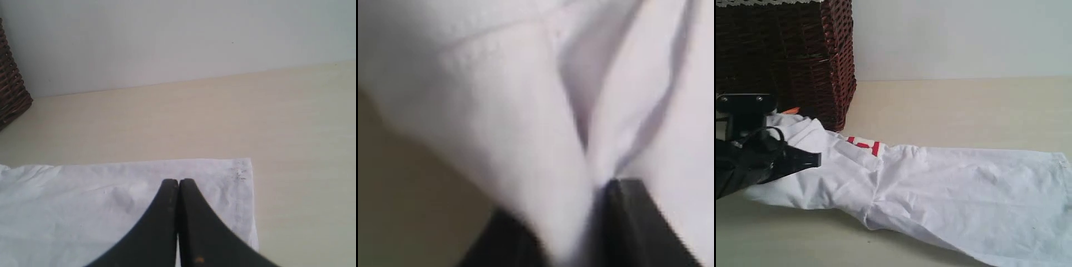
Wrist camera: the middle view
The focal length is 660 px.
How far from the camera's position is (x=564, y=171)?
0.10 m

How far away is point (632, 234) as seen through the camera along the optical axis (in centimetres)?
9.6

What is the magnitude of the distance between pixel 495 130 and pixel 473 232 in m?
0.12

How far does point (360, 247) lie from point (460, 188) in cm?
3.6

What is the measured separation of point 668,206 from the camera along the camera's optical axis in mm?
151

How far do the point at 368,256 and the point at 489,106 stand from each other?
13.3 centimetres

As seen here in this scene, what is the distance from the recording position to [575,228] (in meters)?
0.10

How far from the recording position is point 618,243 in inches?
3.86

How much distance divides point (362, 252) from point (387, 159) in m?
0.03

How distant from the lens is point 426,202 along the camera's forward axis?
0.756 ft

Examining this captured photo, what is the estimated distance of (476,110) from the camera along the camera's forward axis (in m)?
0.11

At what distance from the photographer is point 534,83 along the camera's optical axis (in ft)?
0.36

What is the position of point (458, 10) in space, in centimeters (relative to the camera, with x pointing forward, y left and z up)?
(11.5, 1.3, 2.1)

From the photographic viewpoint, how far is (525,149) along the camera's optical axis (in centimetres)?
10.5

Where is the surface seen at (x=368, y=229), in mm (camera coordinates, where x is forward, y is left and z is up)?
(228, 55, -31)

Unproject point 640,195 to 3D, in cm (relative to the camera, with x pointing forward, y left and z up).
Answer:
(10.9, -1.7, -1.0)
